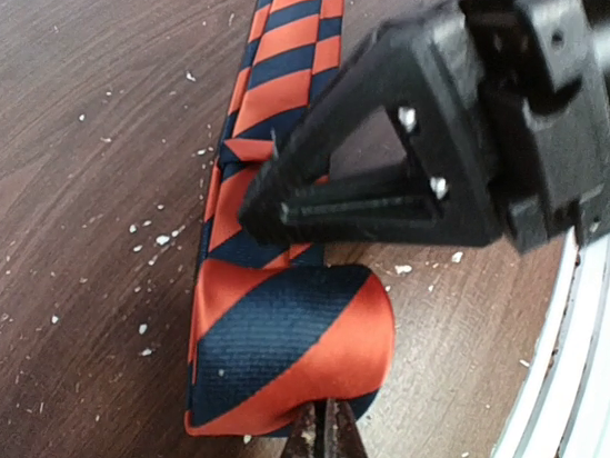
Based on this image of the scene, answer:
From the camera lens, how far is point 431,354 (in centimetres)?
15.9

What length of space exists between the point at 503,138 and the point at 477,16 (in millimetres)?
30

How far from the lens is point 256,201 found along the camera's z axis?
11.5 centimetres

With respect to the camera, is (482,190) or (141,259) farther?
(141,259)

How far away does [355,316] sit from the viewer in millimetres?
88

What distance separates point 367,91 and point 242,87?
13.3 centimetres

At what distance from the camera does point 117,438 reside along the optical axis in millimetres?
121

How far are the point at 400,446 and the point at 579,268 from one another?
16.3 centimetres

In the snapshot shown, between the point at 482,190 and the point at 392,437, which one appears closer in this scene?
the point at 482,190

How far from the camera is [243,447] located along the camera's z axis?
5.10 inches

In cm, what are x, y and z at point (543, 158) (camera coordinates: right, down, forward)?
(4.9, -1.4, 6.5)

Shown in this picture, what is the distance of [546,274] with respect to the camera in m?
0.19

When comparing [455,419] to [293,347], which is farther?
[455,419]

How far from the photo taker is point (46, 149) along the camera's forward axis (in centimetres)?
16.5

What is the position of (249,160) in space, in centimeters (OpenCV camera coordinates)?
(-2.5, -3.0, 16.3)

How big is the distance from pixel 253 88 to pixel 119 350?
0.478 ft

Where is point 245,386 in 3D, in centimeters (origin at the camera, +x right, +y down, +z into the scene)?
(-1.5, 3.9, 8.6)

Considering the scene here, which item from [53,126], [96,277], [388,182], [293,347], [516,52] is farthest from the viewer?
[53,126]

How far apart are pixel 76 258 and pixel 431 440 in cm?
17.8

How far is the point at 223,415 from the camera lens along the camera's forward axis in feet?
0.29

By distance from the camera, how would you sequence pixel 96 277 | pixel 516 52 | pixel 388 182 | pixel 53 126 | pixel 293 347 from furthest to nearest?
1. pixel 53 126
2. pixel 96 277
3. pixel 388 182
4. pixel 293 347
5. pixel 516 52

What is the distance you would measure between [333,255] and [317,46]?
0.14 meters

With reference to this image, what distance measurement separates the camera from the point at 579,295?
0.19 m
